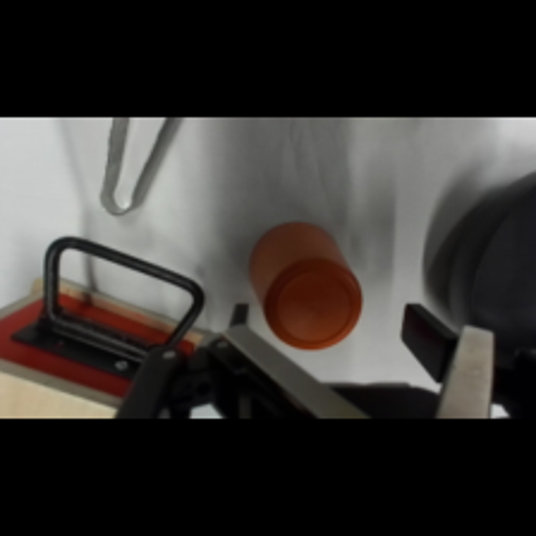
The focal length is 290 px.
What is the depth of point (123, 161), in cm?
21.7
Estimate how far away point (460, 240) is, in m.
0.22
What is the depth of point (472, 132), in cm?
22.3
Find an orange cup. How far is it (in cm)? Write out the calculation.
Position in the image: (309, 297)
Opposite edges: (263, 310), (346, 262)
Size in the image = sqrt((346 - 263)**2 + (310 - 262)**2) = 96 px
True size ~ 5.6 cm
Distance = focal length * true size / size in the image = 290 * 5.6 / 96 = 16.9 cm
